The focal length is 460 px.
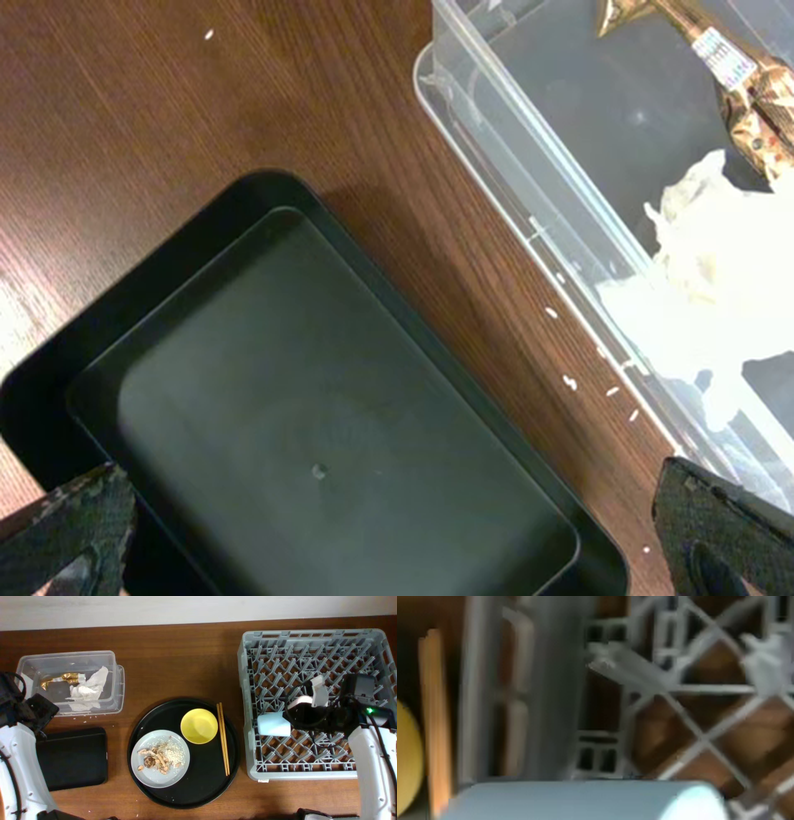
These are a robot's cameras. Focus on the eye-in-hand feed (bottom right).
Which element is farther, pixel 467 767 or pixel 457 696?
pixel 457 696

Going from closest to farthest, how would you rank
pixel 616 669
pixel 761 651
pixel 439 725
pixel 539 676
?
pixel 761 651
pixel 616 669
pixel 539 676
pixel 439 725

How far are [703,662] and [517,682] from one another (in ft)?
0.305

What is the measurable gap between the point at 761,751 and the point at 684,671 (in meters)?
0.053

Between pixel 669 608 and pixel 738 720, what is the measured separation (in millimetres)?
67

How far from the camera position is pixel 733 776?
241 millimetres

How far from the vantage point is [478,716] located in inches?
7.54

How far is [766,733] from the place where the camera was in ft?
0.776

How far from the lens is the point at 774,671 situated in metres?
0.168

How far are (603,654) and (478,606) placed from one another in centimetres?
5.8

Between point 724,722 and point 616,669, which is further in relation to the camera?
point 724,722

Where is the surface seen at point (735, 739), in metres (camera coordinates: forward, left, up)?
(0.239, -0.066, -0.016)

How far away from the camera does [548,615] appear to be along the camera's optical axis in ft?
0.769

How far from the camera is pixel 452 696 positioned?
0.998 feet

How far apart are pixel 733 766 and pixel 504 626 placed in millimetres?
133

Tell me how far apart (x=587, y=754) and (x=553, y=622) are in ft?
0.246

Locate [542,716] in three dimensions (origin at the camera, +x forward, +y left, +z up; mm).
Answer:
(230, 27, -4)

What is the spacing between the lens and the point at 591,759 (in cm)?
26.1

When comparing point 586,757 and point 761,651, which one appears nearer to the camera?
point 761,651

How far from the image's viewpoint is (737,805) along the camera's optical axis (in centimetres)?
23.6

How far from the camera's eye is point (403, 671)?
33.8 centimetres

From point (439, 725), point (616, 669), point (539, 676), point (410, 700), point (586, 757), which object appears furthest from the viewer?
point (410, 700)

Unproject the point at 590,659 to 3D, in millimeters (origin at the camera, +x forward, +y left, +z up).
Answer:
(267, 4, 27)
